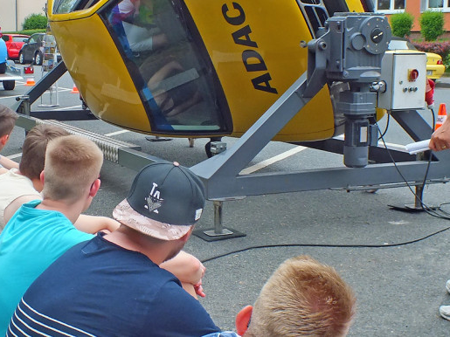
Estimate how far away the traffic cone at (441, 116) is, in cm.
759.8
